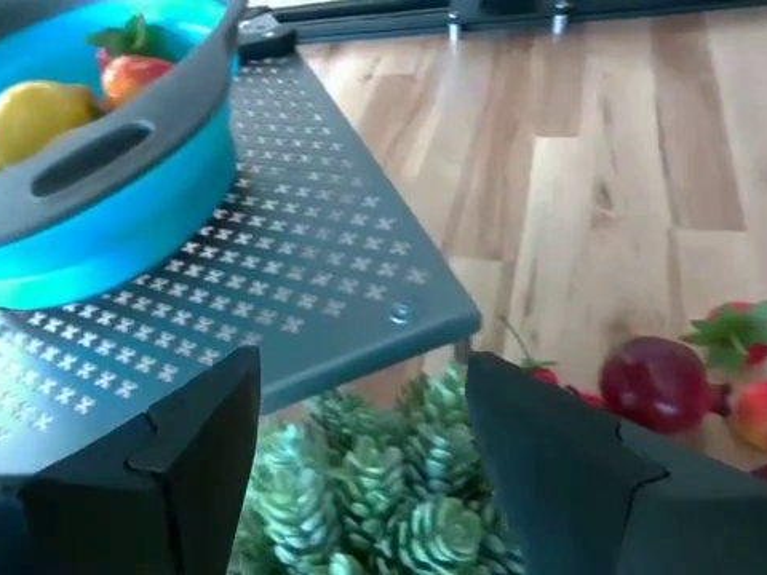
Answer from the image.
**You're trying to reach the perforated metal rack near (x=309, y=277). Move left or right?**
Left.

**If the gripper moves 5 centimetres in the direction it points, is it still short of the perforated metal rack, or not?**
Yes.

